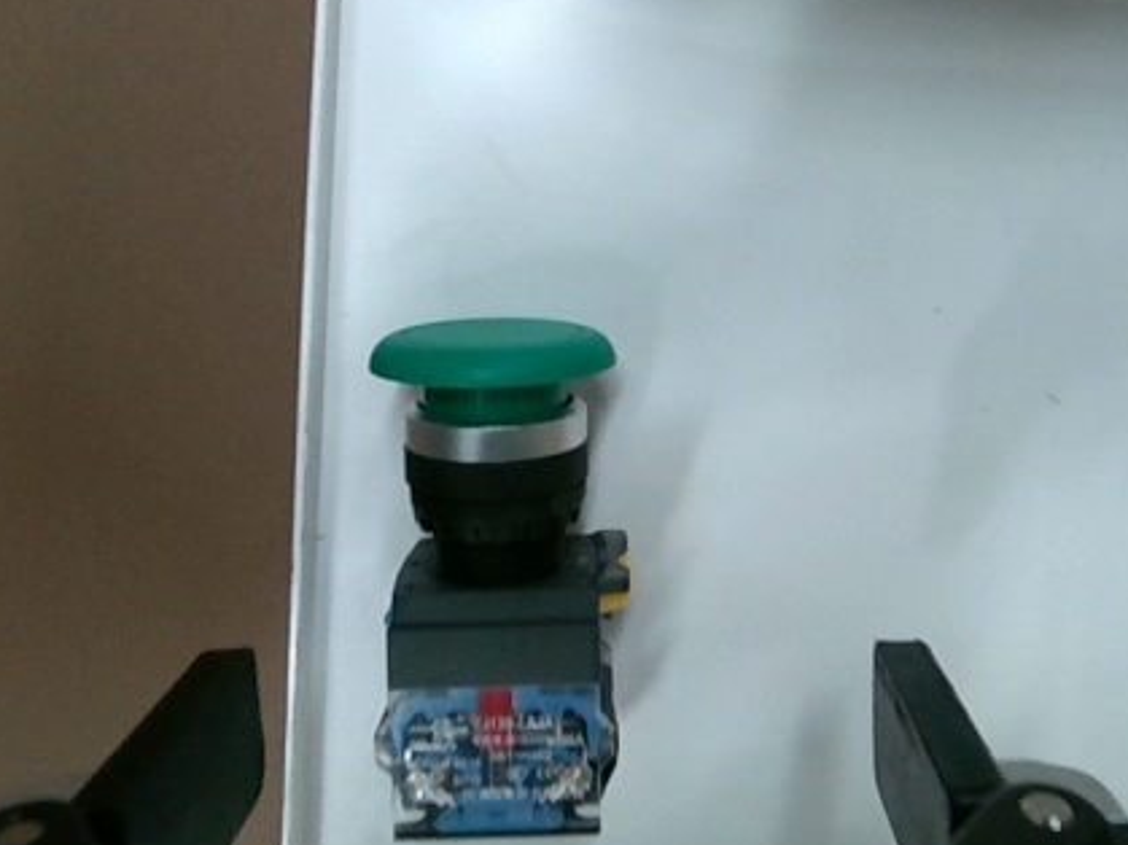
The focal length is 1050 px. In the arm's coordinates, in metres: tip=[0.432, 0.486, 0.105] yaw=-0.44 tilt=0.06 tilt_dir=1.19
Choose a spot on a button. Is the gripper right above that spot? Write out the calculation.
Button: at (488, 566)
Spot straight below the gripper: (574, 613)
Gap right in the picture ~ -0.015 m
Gap up in the picture ~ 0.007 m
Picture right, in the arm's axes = (cos(yaw), sin(yaw)) = (cos(-0.44), sin(-0.44)) = (0.905, -0.426)
Picture up, in the arm's axes = (-sin(yaw), cos(yaw)) = (0.426, 0.905)
Move = gap right * picture right + gap up * picture up = -0.015 * (0.905, -0.426) + 0.007 * (0.426, 0.905) = (-0.011, 0.013) m
Target = tip + move = (0.432, 0.486) + (-0.011, 0.013) = (0.421, 0.499) m
Distance to move = sqrt((-0.011)**2 + 0.013**2) = 0.017 m
Lined up (within 0.02 m)? 0.017 < 0.02, so yes
